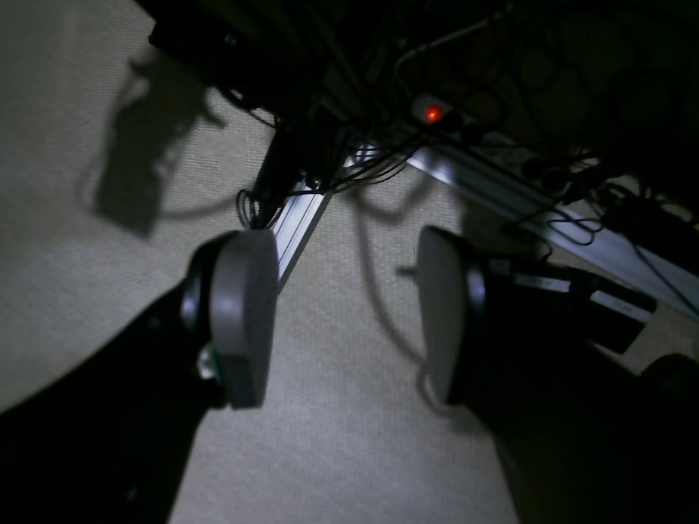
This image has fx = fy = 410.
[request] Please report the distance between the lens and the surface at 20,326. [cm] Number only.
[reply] 104.6
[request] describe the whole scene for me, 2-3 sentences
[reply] A dimly lit view past two dark gripper fingers toward a plain greyish surface. Metal rails run across the upper part, with a tangle of dark cables and black devices around them. Shadows fall on the surface, and much of the upper right is nearly black.
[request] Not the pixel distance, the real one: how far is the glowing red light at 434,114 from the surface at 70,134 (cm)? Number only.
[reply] 84.4
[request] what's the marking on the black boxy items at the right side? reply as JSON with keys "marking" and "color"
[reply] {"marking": "label strips", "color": "white"}
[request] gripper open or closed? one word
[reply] Open
